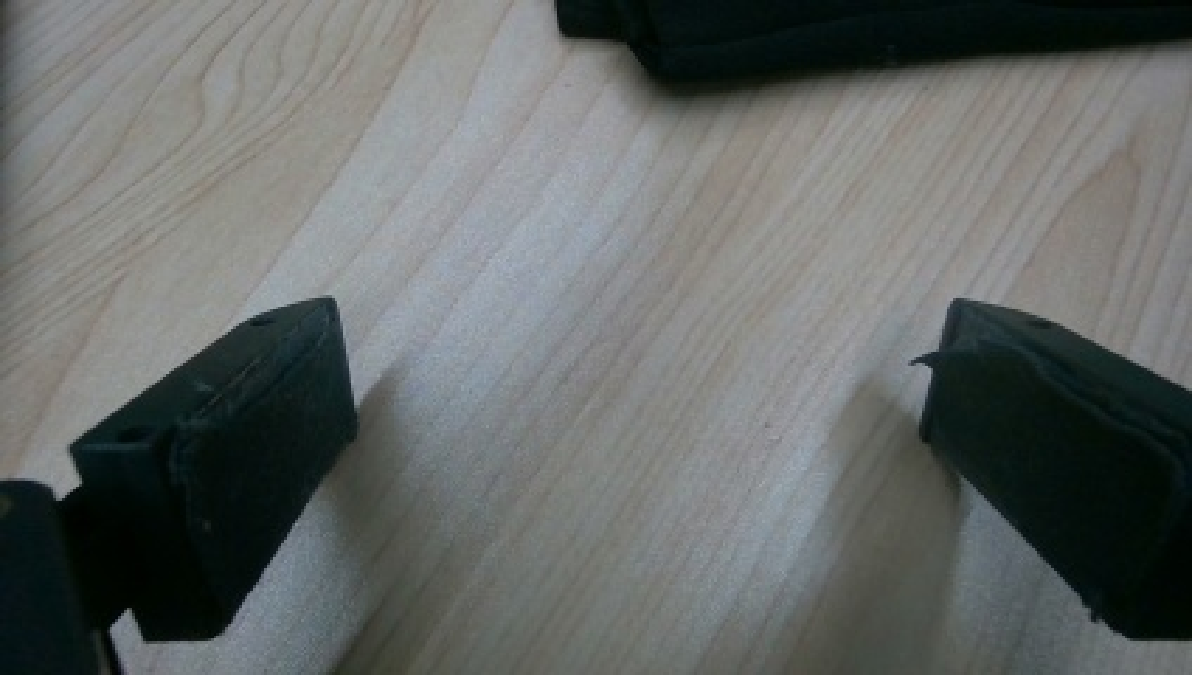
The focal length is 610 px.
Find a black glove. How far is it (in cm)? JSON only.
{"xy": [698, 37], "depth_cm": 11.8}
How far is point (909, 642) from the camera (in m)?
0.083
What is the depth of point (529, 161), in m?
0.115
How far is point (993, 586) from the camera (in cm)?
8.6
